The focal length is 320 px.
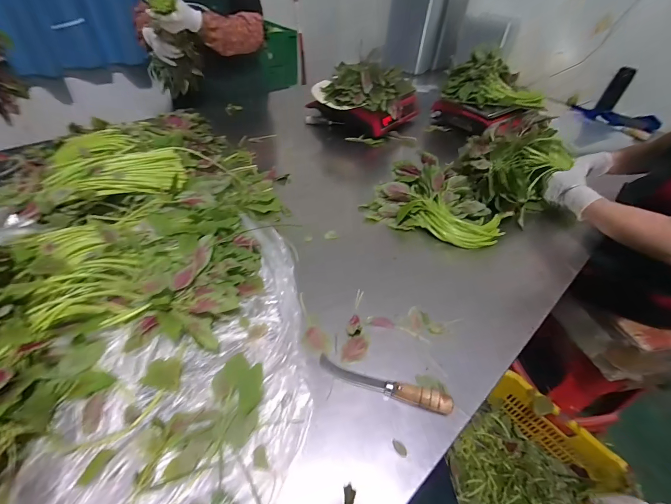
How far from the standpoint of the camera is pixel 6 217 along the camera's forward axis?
23.19 inches

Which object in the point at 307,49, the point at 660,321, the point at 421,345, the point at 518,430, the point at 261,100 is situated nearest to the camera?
the point at 421,345

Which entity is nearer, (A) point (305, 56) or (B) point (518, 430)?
(B) point (518, 430)

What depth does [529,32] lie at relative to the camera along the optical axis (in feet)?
4.833

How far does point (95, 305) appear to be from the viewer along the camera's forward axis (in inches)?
20.74

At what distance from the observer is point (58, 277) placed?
1.723 feet

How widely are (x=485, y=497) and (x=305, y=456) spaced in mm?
775

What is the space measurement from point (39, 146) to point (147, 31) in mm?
508

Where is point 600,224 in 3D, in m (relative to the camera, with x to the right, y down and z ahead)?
(0.576, -0.060, 0.688)

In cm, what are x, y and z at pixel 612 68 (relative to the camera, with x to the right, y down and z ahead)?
(113.2, -74.8, 129.1)

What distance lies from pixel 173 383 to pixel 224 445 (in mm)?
129

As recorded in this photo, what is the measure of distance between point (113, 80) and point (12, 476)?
176.7cm

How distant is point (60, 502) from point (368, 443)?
1.193ft

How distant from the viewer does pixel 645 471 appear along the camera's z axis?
1.160 metres

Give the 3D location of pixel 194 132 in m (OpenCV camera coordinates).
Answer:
(-0.405, -0.344, 0.910)

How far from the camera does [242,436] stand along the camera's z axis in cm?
41.2

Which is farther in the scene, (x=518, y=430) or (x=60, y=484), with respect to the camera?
(x=518, y=430)

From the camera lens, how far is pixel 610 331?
2.706 feet

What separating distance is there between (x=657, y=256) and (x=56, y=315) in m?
1.078

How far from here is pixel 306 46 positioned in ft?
6.623

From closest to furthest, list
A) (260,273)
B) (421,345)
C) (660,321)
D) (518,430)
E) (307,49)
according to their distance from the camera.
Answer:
(421,345)
(260,273)
(660,321)
(518,430)
(307,49)

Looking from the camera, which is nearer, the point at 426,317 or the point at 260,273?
the point at 426,317

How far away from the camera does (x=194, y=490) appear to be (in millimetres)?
378
